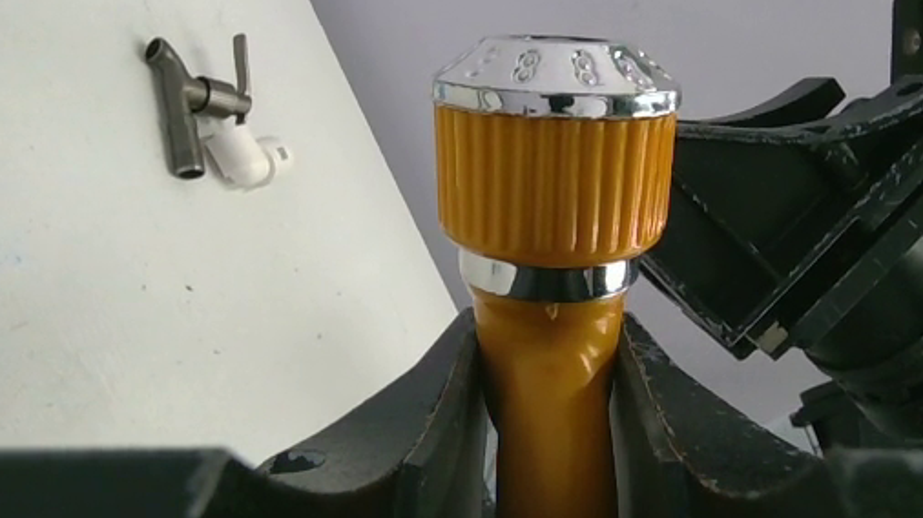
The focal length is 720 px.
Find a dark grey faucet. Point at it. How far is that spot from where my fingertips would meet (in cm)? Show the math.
Where the fingertips would meet: at (550, 323), depth ≈ 14.9 cm
Dark grey faucet: at (186, 97), depth ≈ 52.0 cm
Forward = object depth − fingertip depth = 52.0 − 14.9 = 37.1 cm
Right of the fingertips ≈ -27.0 cm
Down from the fingertips ≈ -12.2 cm
Total distance = √(forward² + right² + down²) = √(37.1² + (-27.0)² + (-12.2)²) = 47.5 cm
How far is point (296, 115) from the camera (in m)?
0.69
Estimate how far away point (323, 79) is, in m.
0.77
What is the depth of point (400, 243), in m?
0.80
